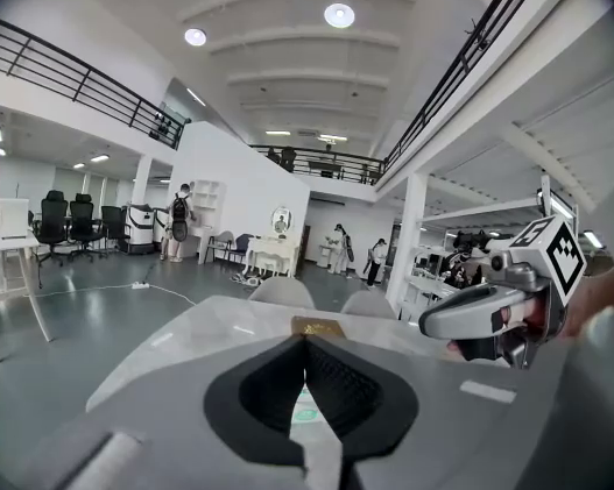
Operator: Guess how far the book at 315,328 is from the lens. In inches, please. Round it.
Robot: 20 inches
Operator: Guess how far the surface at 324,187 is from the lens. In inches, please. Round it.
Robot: 193 inches
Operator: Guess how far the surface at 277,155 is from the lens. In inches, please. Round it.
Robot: 216 inches
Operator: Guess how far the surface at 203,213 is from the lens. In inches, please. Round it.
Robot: 149 inches
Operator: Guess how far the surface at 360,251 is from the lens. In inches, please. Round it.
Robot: 229 inches
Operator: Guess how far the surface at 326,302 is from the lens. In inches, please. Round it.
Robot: 114 inches
